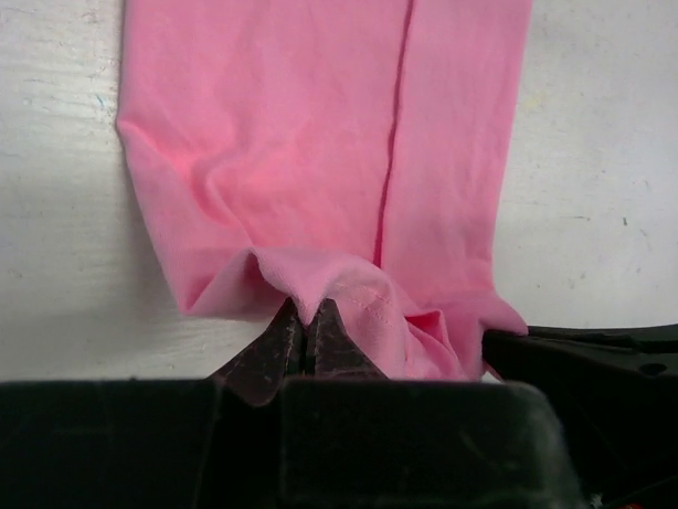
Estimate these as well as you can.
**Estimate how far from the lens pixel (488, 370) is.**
Close to 9.0 in.

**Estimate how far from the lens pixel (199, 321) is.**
Close to 7.7 in.

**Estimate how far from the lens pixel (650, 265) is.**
Close to 17.5 in.

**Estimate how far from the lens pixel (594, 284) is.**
Close to 15.3 in.

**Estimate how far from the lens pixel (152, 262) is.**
Close to 7.1 in.

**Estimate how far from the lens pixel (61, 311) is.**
Close to 6.4 in.

